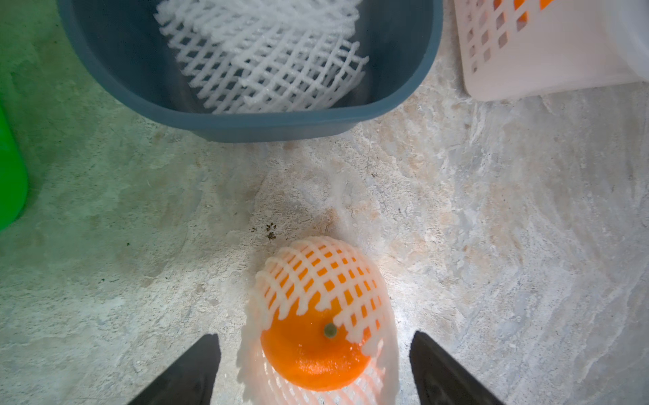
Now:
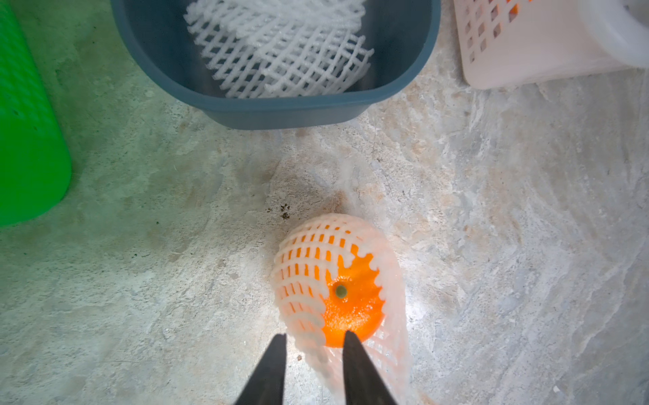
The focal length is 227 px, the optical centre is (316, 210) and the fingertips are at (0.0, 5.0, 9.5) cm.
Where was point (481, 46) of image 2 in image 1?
[485, 55]
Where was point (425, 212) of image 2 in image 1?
[423, 232]
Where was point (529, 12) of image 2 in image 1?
[539, 21]
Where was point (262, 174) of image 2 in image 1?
[245, 190]
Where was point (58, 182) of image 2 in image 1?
[13, 199]
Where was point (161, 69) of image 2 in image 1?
[123, 84]
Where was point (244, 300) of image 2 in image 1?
[225, 329]
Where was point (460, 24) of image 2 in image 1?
[461, 31]
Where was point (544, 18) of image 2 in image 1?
[556, 27]
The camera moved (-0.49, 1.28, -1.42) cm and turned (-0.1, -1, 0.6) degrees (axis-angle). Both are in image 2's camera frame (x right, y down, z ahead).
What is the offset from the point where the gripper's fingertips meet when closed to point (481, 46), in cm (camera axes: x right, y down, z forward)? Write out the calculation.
In image 1: (485, 55)
Lens distortion: small
With the camera's turn undone = (485, 55) rotated by (0.1, 1, -0.6) degrees = (490, 51)
Parallax in x = 490 − 481 = 9 px, too small to triangulate
Depth by eye ≈ 16.5 cm
Right of the camera ≈ 12.0 cm
Down from the camera ≈ -11.2 cm
Offset = (right, down, depth) − fingertips = (12.0, -11.2, 16.5) − (0.0, 5.0, 9.5) = (12.0, -16.2, 7.0) cm
Between the fingers? no
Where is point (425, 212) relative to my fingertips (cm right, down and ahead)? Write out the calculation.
In image 1: (423, 232)
Lens distortion: small, but non-square pixels can throw off triangulation
Depth by eye ≈ 19.0 cm
Right of the camera = (x − centre x) × depth ÷ focal length = (425 − 316) × 19.0 ÷ 227 = 9.1 cm
Down from the camera = (y − centre y) × depth ÷ focal length = (212 − 210) × 19.0 ÷ 227 = 0.2 cm
Offset = (right, down, depth) − fingertips = (9.1, 0.2, 19.0) − (0.0, 5.0, 9.5) = (9.1, -4.8, 9.5) cm
Between the fingers? no
